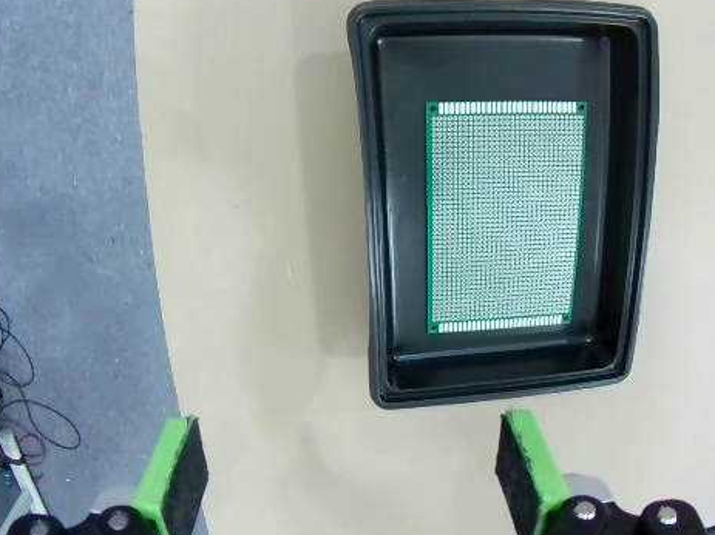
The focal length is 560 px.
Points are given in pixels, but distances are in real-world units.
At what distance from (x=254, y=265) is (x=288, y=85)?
9.2 centimetres

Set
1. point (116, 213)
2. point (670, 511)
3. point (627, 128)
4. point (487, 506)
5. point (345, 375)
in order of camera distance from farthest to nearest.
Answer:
1. point (116, 213)
2. point (487, 506)
3. point (345, 375)
4. point (627, 128)
5. point (670, 511)

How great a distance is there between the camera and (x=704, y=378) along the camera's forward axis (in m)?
0.314

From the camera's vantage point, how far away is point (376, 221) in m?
0.237

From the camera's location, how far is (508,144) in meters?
0.255

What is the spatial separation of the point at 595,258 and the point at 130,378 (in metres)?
1.324

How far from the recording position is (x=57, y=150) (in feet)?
3.708

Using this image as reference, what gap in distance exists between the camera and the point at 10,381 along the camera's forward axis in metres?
1.364

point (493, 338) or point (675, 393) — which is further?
point (675, 393)

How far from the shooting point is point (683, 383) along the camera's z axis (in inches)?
12.39

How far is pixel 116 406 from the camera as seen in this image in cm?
138.6

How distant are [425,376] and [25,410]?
1.554 meters

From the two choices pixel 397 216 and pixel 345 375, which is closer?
pixel 397 216

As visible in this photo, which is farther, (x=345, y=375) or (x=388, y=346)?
(x=345, y=375)

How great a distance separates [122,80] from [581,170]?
1085 mm

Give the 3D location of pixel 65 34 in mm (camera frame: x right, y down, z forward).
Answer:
(-643, -512, 1033)

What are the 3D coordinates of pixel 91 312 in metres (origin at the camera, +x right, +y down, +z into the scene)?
(-0.663, 0.115, 1.280)

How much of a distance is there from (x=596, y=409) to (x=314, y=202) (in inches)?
8.47

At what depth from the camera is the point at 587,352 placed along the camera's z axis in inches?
11.24

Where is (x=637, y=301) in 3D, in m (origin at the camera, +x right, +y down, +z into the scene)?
(0.141, 0.018, 0.256)

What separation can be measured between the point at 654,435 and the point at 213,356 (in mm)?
290

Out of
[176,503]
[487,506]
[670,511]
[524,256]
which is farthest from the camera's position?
[487,506]

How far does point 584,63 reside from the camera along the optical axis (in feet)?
0.788
